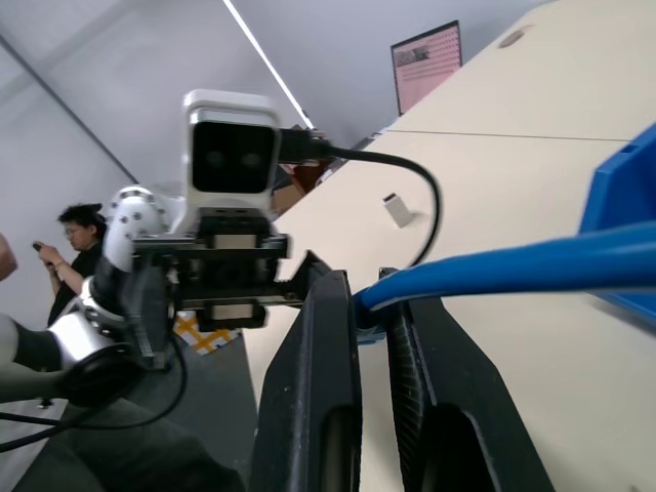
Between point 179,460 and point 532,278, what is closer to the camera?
point 532,278

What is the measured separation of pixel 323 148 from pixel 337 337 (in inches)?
6.21

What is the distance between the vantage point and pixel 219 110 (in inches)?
7.00

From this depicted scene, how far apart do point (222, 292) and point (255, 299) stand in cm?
1.7

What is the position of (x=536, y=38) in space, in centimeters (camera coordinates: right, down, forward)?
(33.3, -32.2, 61.8)

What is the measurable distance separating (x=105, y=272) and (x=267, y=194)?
17.8 centimetres

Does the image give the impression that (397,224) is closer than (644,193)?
No

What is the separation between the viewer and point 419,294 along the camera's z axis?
65mm

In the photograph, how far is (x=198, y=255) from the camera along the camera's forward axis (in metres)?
0.185

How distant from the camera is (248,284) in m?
0.198

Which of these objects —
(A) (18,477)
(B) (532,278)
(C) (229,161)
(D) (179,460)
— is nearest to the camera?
(B) (532,278)

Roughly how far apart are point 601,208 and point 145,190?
29.0 centimetres

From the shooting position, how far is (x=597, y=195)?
205mm

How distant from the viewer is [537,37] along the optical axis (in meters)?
0.615

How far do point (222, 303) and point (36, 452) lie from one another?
68.8 centimetres

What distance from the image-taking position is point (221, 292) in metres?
0.193

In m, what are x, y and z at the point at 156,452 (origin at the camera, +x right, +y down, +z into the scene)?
(-0.321, 0.400, 0.773)

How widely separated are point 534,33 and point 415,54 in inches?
12.72

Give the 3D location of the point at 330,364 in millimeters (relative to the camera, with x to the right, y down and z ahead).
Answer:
(1, 19, 64)

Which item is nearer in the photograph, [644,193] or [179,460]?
[644,193]

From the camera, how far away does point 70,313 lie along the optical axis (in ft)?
1.126

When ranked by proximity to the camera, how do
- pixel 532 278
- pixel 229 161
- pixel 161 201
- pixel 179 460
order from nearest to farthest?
pixel 532 278, pixel 229 161, pixel 161 201, pixel 179 460

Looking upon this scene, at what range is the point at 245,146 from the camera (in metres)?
0.187
